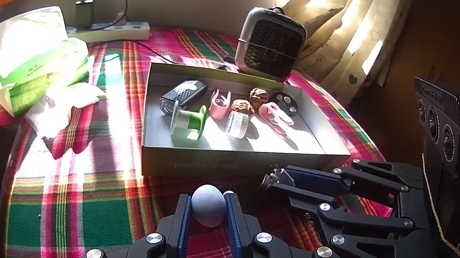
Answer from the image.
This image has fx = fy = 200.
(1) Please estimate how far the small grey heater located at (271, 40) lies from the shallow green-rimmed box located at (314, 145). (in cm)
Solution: 19.5
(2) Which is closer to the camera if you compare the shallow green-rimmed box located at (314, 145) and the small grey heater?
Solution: shallow green-rimmed box
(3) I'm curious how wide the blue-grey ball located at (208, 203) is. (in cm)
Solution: 1.9
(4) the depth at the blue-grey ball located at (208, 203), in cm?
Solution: 10.8
